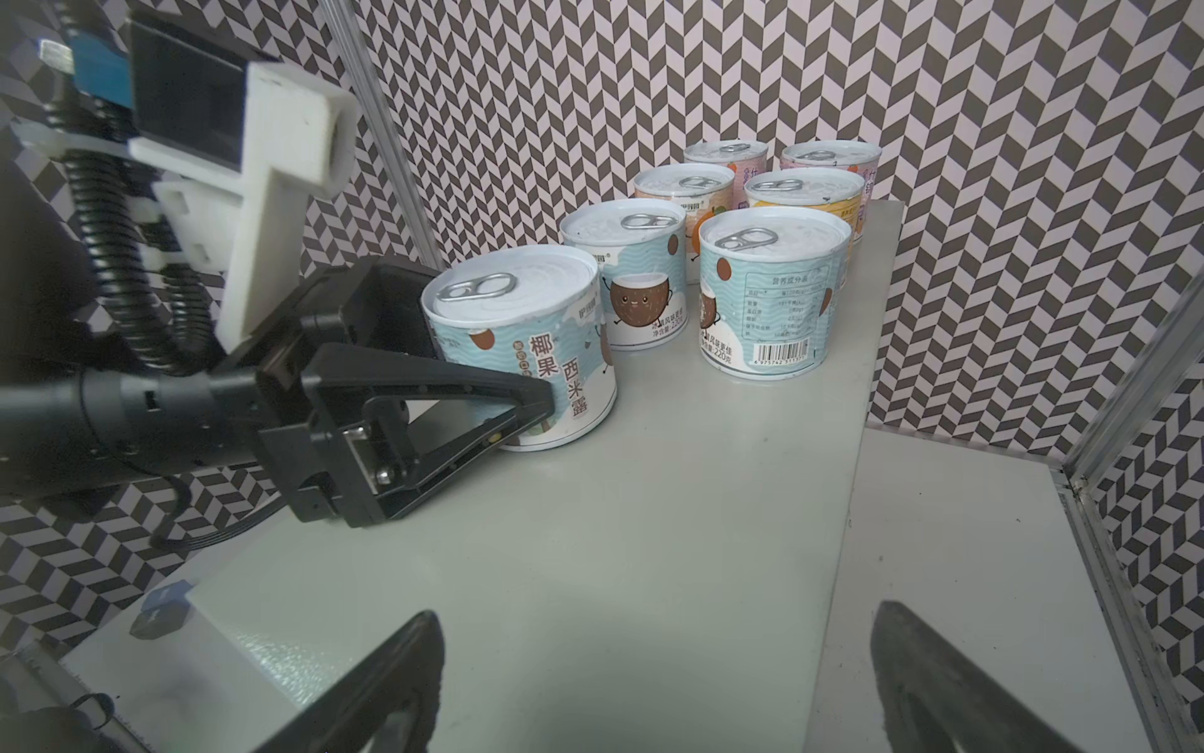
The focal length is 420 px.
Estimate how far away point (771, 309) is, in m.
0.201
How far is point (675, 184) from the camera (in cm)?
30.5
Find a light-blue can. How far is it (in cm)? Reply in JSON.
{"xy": [512, 307], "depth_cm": 16.6}
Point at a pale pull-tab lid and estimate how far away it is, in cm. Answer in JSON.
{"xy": [461, 291], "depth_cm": 18.4}
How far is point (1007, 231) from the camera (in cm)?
50.5
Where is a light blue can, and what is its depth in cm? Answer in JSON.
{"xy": [775, 252], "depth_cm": 19.3}
